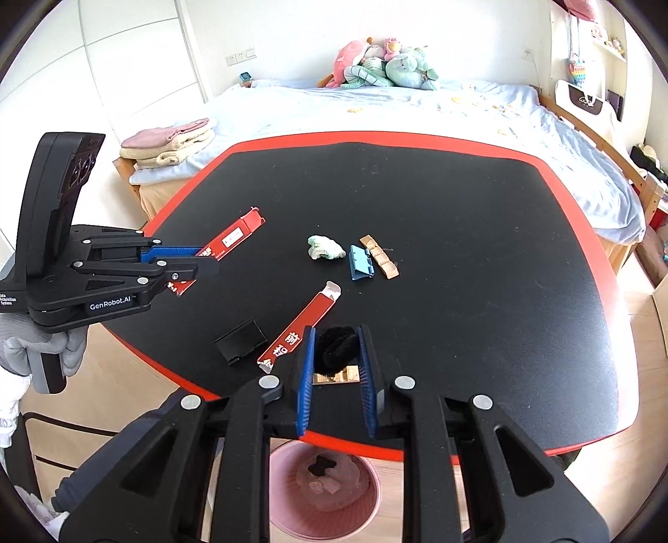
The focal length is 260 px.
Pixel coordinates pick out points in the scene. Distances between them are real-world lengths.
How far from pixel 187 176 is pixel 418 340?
2.658ft

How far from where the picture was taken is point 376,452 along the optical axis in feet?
0.46

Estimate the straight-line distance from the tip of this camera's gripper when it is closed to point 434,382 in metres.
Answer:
0.09

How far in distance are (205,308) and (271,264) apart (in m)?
0.09

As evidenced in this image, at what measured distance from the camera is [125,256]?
0.15 m

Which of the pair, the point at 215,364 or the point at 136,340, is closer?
the point at 215,364

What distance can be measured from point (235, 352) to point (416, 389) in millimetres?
169

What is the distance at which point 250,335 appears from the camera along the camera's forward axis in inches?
8.04

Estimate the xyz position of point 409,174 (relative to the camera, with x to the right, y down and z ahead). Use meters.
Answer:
(0.111, -0.140, 0.345)

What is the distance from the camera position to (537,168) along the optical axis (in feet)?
1.10

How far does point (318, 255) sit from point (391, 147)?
0.29m

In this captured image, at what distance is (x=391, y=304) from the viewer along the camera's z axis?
216 millimetres

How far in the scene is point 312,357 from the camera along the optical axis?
0.10 metres

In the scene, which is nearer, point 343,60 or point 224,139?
point 224,139

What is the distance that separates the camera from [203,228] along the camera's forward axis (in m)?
0.34

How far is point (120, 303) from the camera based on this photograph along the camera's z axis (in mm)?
105

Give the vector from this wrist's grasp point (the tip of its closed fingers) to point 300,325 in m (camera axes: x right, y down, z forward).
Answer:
(-0.027, 0.007, 0.070)

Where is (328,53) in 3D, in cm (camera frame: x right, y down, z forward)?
(-3.1, -133.6, 116.2)

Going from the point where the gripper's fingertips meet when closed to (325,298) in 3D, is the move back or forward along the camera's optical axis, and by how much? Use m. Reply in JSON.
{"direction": "forward", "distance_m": 0.083}

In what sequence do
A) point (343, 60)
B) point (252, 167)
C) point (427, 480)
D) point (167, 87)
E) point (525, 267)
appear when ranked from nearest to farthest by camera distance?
1. point (427, 480)
2. point (525, 267)
3. point (252, 167)
4. point (343, 60)
5. point (167, 87)

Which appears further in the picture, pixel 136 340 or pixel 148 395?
pixel 148 395

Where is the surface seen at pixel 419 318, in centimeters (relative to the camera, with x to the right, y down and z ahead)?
(7.1, 4.0, 20.3)

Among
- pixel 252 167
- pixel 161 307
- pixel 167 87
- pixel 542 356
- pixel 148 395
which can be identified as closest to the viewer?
pixel 542 356

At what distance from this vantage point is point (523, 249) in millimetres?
229

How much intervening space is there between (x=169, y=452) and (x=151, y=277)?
117 mm

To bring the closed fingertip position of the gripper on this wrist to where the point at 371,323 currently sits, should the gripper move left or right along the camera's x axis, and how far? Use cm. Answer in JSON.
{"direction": "right", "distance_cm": 3.0}

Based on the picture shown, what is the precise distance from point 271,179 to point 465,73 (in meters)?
1.46
